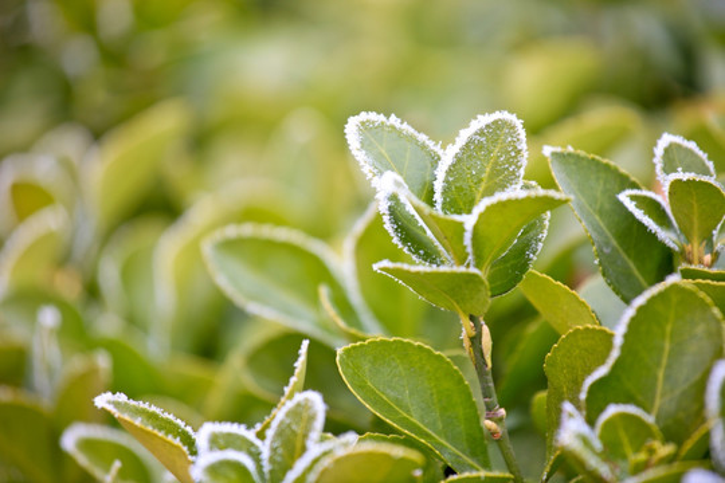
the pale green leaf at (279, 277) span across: 3.1 cm.
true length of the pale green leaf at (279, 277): 6.0 cm.
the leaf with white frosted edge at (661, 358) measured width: 3.1 cm.
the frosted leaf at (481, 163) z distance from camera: 28.1 cm.
